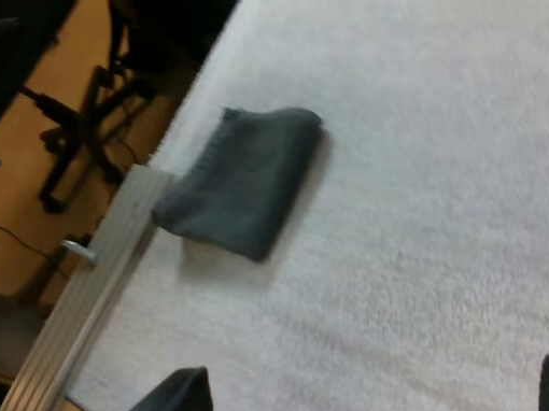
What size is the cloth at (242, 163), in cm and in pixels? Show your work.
True size ≈ 13.6 cm
Endpoints: (206, 241), (266, 113)
Size in pixels = √((266 − 206)² + (241 − 113)²) = 141 px
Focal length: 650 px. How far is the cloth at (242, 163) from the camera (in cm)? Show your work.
Depth = focal length × true size ÷ size in pixels = 650 × 13.6 ÷ 141 = 62.7 cm
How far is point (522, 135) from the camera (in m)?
0.48
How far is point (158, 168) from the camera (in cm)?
74.8
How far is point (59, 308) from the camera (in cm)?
74.0
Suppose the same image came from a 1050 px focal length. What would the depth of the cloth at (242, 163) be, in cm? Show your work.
Depth = focal length × true size ÷ size in pixels = 1050 × 13.6 ÷ 141 = 101.3 cm
